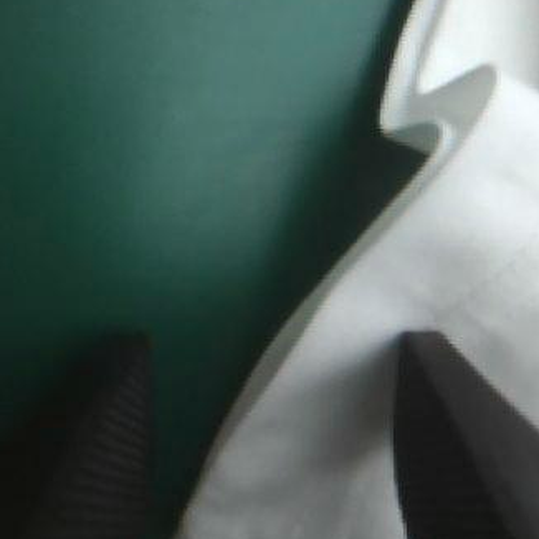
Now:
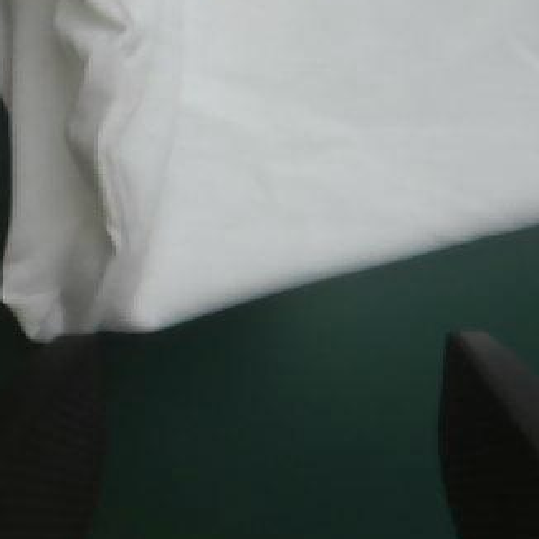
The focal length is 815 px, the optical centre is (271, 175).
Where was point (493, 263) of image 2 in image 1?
out of view
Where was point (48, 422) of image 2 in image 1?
on the gripper
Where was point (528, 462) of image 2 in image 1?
on the gripper
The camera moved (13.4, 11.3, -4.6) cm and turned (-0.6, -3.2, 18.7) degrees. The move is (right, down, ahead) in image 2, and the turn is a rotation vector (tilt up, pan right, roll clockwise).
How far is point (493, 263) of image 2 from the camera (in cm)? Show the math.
Match in image 1: out of view, so can't triangulate
Depth by eye ≈ 21.3 cm
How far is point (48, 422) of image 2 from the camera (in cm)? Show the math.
Match in image 1: it moves with the camera, so can't triangulate
Depth by eye ≈ 9.3 cm
